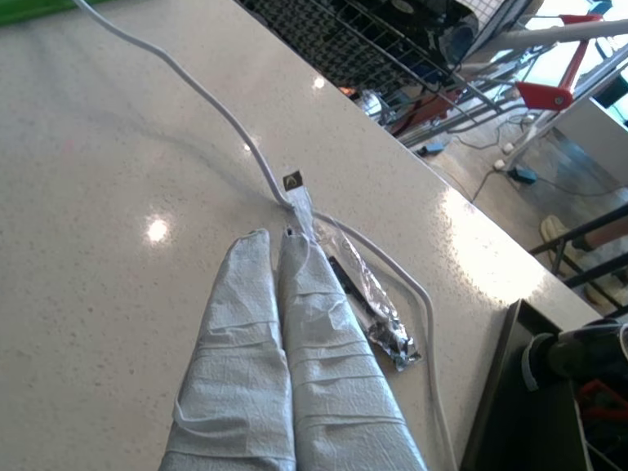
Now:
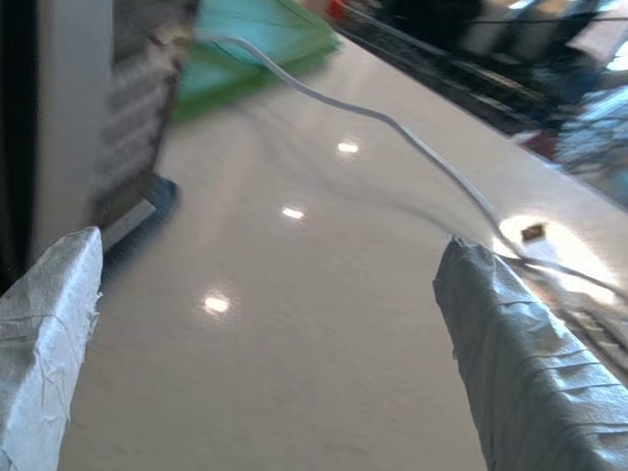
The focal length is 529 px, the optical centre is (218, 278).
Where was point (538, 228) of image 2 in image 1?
[297, 176]
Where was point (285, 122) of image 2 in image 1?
[76, 48]
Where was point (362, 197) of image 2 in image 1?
[133, 131]
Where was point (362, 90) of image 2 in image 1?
[184, 23]
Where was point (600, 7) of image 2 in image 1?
out of view
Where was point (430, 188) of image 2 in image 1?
[215, 128]
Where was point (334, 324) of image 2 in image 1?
[46, 246]
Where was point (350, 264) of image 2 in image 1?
[89, 193]
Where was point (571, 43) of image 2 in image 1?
out of view
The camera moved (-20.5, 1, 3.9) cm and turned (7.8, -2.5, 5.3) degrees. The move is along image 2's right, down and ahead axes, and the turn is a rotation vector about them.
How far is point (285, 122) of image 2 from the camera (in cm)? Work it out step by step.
Match in image 1: (76, 48)
Lens distortion: small
Corrected for the turn = (76, 48) rotated by (-7.8, 2.5, -5.3) degrees = (90, 143)
Parallax in x = 90 - 285 = -195 px
Pixels from centre = 90 - 218 = -128 px
Depth = (focal length * move right - pixels from centre * move ahead) / parallax = (529 * (-20.5) - (-128) * 3.9) / (-195) = (-10844.5 - (-499.2)) / (-195) = -10345.3 / (-195) = 53.1 cm
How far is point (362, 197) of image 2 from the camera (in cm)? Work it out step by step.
Match in image 1: (133, 131)
Lens distortion: small
Corrected for the turn = (133, 131) rotated by (-7.8, 2.5, -5.3) degrees = (149, 214)
Parallax in x = 149 - 362 = -213 px
Pixels from centre = 149 - 218 = -69 px
Depth = (focal length * move right - pixels from centre * move ahead) / parallax = (529 * (-20.5) - (-69) * 3.9) / (-213) = (-10844.5 - (-269.1)) / (-213) = -10575.4 / (-213) = 49.6 cm
